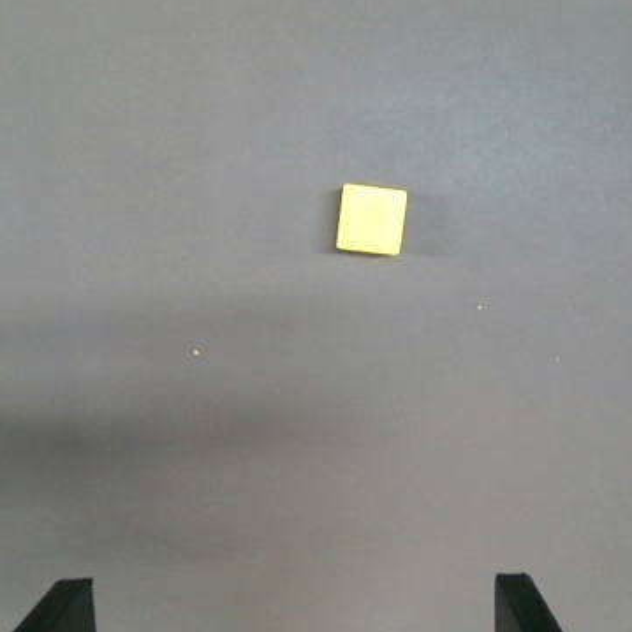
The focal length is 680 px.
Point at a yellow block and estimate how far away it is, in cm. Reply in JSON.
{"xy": [374, 213], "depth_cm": 52.7}
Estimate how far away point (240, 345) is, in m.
0.592
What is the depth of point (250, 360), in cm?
59.4
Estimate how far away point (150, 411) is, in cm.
60.5
